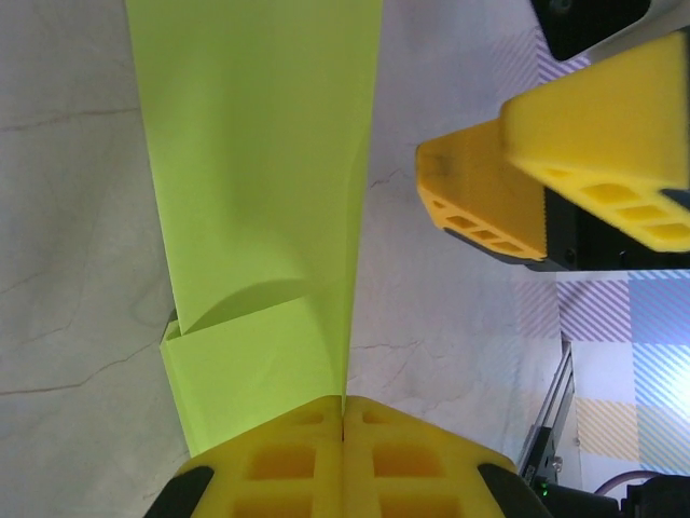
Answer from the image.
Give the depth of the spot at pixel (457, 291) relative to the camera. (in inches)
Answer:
around 10.2 inches
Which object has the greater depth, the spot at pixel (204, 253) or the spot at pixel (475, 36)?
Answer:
the spot at pixel (475, 36)
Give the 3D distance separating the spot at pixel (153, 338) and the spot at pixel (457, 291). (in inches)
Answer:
around 7.7 inches
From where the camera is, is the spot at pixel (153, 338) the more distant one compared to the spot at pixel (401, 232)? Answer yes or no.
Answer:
no
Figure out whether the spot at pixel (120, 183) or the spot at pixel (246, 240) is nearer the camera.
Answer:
the spot at pixel (120, 183)
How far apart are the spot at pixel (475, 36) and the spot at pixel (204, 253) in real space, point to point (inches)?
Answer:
around 11.7 inches
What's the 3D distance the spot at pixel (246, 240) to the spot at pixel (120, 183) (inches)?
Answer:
around 1.4 inches
